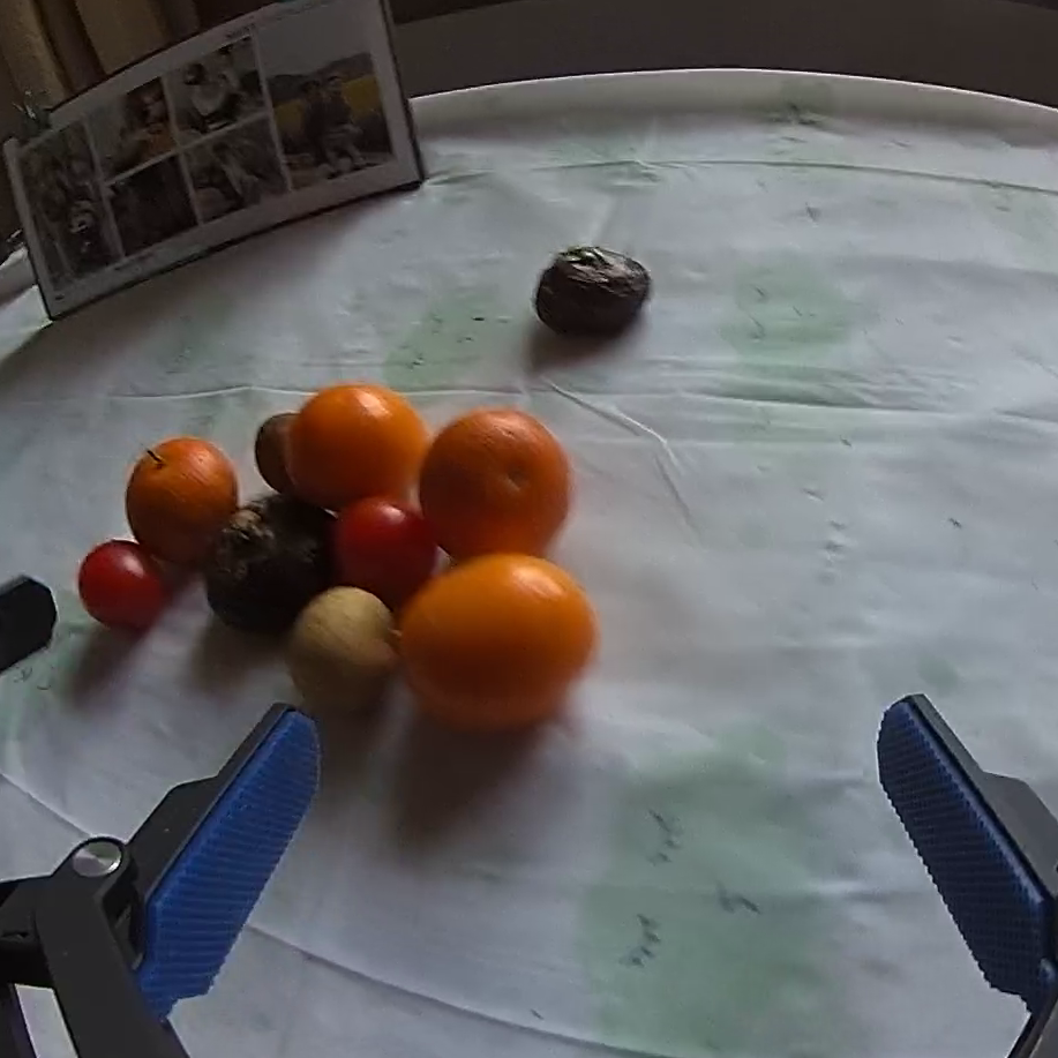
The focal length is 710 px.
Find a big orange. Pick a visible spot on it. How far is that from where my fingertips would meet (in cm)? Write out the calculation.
Where the fingertips would meet: pixel (604, 701), depth ≈ 12.9 cm
Big orange: pixel (499, 637), depth ≈ 13.4 cm
Ahead = object depth − fingertip depth = 13.4 − 12.9 = 0.5 cm
Right of the fingertips ≈ -2.0 cm
Down from the fingertips ≈ -1.1 cm
Straight-line distance = √(ahead² + right² + down²) = √(0.5² + (-2.0)² + (-1.1)²) = 2.3 cm
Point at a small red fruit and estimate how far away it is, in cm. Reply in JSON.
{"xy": [120, 584], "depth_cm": 17.0}
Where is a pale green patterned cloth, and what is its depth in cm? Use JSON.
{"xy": [1011, 413], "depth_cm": 19.0}
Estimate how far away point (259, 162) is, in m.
0.356
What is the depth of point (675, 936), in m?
0.116
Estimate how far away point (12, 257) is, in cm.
46.0
